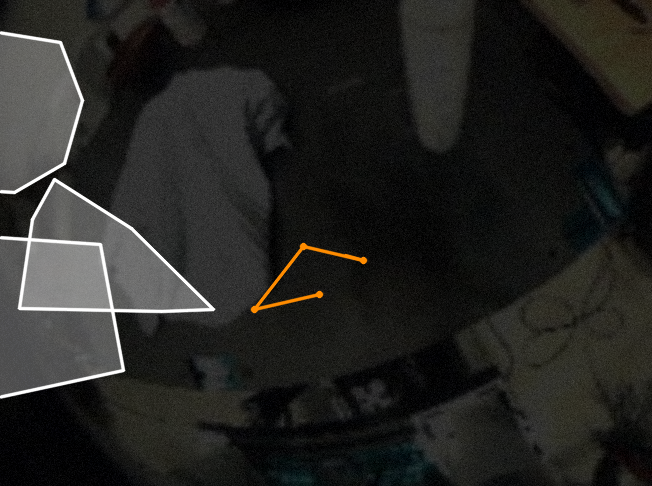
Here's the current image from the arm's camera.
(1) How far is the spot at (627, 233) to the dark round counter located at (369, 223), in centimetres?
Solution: 114.4 centimeters
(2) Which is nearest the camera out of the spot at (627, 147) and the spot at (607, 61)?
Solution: The spot at (607, 61)
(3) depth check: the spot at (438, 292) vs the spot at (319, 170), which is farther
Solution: The spot at (319, 170)
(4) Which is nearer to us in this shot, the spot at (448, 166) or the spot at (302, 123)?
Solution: The spot at (448, 166)
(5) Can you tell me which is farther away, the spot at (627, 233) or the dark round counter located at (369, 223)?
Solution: The spot at (627, 233)
